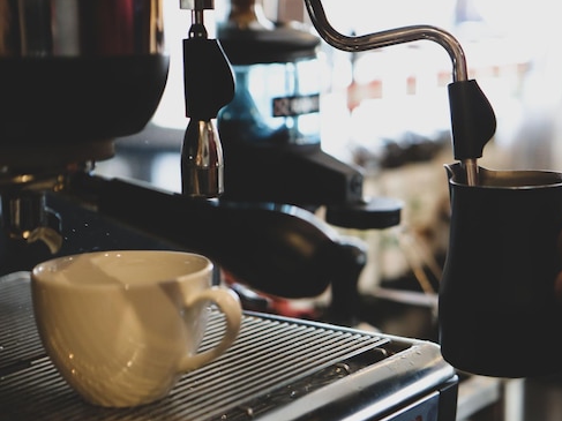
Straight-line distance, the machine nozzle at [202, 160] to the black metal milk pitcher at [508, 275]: 0.190 metres.
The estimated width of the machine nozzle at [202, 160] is 0.023 metres.
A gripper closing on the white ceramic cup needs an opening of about 0.084 metres.
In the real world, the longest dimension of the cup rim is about 0.099 metres.
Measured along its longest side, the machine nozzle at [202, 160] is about 0.043 metres.
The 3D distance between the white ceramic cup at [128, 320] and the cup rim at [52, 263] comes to 0.080 metres.
